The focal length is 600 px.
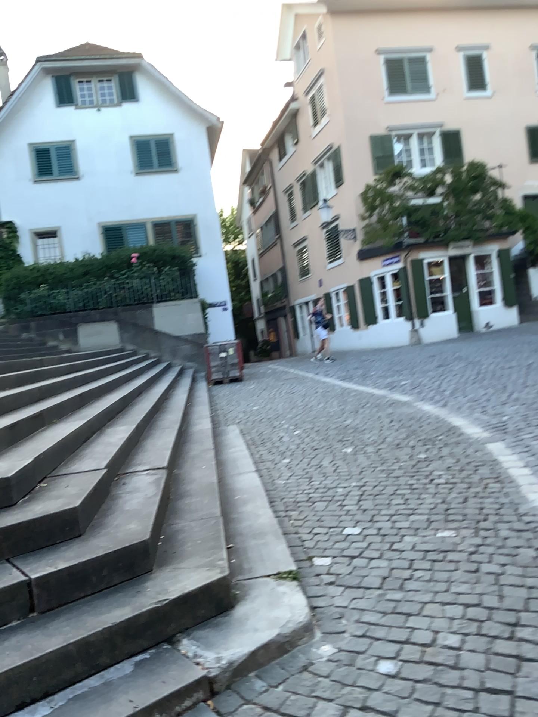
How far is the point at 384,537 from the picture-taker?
323 centimetres

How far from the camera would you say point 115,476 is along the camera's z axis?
12.0 feet

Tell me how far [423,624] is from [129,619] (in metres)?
1.13

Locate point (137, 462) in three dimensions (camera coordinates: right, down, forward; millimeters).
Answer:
(-886, 758, 4047)

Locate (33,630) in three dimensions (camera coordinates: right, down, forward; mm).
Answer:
(-847, 1012, 2156)

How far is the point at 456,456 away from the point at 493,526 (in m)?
1.45

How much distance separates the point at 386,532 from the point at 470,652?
1.20 m

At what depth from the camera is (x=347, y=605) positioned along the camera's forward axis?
253 cm

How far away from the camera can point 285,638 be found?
88.2 inches

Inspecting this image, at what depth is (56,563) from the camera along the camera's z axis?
2.39m

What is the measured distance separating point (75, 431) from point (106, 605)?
2.21 meters

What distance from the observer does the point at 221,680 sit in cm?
205

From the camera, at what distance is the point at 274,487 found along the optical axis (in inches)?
174

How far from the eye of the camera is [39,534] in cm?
266

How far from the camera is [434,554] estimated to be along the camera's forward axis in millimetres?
2947

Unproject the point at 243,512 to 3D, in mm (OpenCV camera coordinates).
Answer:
(-151, 1019, 3748)
